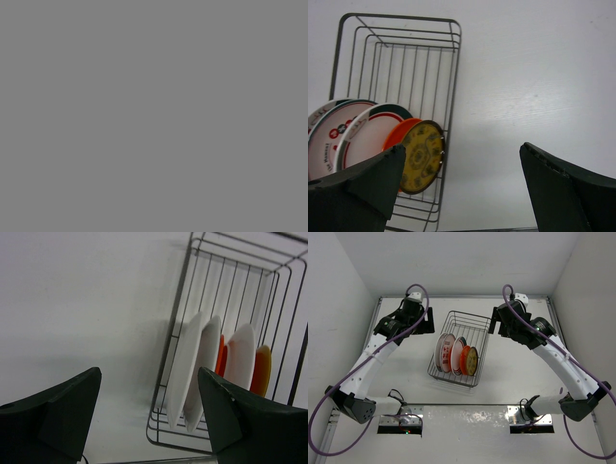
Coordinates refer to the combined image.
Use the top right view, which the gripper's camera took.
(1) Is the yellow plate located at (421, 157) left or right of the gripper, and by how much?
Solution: 87 mm to the left.
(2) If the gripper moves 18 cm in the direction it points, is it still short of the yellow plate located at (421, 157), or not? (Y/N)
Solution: N.
